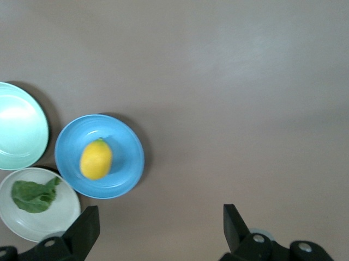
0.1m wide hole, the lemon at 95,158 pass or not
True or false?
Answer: True
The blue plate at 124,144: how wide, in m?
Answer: 0.199m
